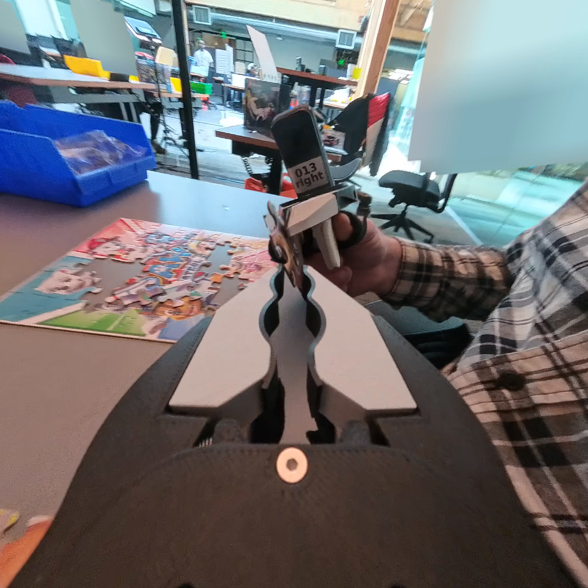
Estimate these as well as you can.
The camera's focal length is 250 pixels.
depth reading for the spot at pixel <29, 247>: 31.3 centimeters
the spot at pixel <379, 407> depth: 6.3 centimeters
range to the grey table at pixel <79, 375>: 19.8 centimeters
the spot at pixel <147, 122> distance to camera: 312.4 centimeters
